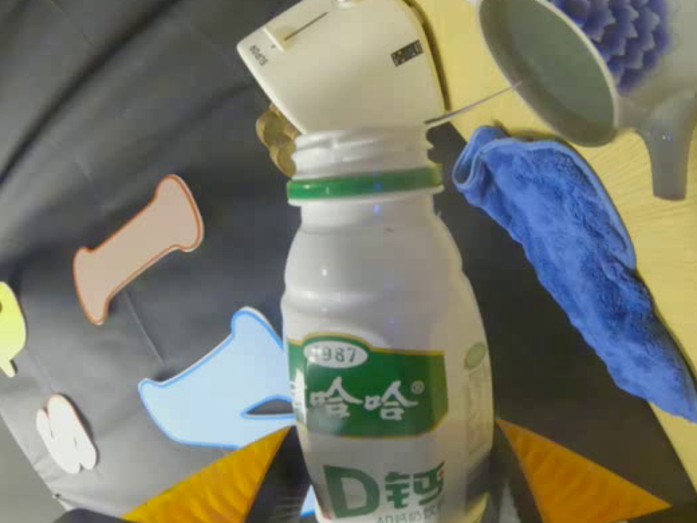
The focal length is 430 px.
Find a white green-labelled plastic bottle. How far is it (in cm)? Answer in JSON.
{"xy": [379, 309], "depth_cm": 9.3}
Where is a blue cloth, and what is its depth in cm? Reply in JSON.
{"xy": [523, 179], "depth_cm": 37.1}
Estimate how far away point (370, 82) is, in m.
0.388
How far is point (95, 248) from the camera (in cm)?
67.2
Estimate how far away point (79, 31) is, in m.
0.412
